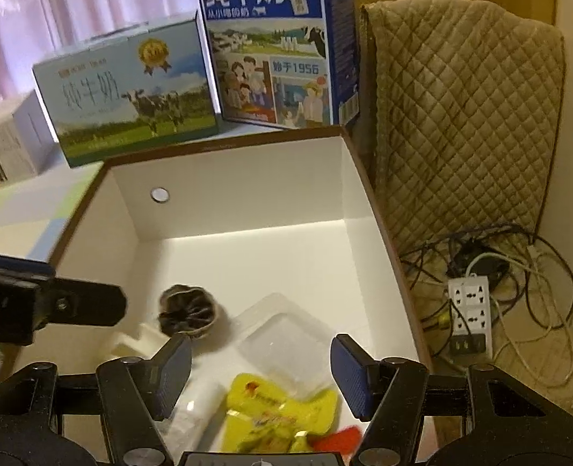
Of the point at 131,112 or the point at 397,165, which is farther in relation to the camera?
the point at 397,165

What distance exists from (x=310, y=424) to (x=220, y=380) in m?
0.088

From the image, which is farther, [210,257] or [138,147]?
[138,147]

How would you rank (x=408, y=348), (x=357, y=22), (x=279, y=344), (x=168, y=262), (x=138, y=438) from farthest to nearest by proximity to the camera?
1. (x=357, y=22)
2. (x=168, y=262)
3. (x=279, y=344)
4. (x=408, y=348)
5. (x=138, y=438)

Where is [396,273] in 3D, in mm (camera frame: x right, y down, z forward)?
(66, 24, 237)

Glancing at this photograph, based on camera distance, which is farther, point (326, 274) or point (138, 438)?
point (326, 274)

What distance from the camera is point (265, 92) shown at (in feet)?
2.000

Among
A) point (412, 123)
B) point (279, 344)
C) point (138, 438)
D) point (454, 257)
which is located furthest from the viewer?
point (454, 257)

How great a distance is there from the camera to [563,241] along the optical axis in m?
0.708

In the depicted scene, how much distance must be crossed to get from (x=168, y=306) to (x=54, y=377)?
25.0 cm

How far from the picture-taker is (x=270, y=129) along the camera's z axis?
0.647 metres

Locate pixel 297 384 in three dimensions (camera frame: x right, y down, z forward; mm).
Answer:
(10, 118, 300)

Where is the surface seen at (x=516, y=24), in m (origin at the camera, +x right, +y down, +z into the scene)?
(0.419, -0.375, 0.569)

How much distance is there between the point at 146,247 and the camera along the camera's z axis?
1.457 ft

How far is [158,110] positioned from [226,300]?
0.372m

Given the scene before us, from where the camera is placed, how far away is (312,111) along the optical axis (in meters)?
0.589

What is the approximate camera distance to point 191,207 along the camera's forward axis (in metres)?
0.427

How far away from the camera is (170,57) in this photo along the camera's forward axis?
548 mm

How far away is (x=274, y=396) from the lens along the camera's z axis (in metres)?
0.287

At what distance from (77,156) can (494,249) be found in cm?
84.4

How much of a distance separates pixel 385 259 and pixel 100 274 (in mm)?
252

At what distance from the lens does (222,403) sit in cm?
28.3

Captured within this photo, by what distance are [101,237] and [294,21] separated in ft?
1.260
